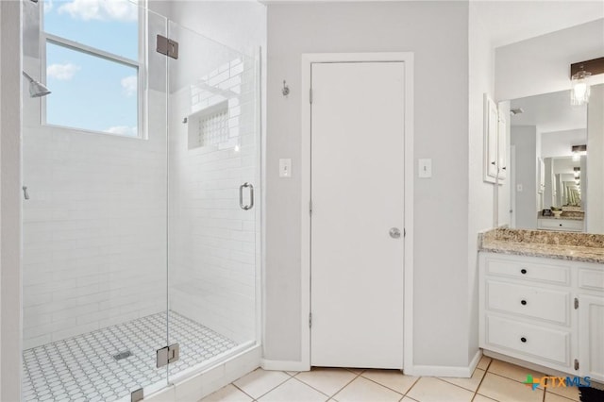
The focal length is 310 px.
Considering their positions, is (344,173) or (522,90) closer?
(344,173)

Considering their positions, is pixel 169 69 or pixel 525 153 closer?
pixel 169 69

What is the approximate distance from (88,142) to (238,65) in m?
1.25

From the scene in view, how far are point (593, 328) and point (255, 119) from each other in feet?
7.95

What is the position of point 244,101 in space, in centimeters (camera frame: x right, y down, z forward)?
(-41, -72, 225)

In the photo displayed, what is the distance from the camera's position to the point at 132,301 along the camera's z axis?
244 centimetres

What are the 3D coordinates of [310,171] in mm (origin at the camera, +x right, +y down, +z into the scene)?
(58, -193, 2033)

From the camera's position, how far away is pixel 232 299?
7.61 ft

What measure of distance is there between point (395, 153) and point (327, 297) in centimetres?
103

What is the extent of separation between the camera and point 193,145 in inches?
94.7

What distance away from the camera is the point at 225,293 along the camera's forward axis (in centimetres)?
236

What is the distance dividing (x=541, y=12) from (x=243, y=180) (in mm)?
2358

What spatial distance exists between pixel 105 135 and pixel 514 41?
3301mm

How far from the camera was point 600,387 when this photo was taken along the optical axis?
1.83 meters

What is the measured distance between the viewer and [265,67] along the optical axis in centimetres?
207

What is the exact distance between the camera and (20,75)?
84cm

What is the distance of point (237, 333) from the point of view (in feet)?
7.34

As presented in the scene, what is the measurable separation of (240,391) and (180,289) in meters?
0.83

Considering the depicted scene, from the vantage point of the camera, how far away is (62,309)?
2.23m

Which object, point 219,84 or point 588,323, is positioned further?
point 219,84

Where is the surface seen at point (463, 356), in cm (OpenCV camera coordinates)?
(102, 98, 197)
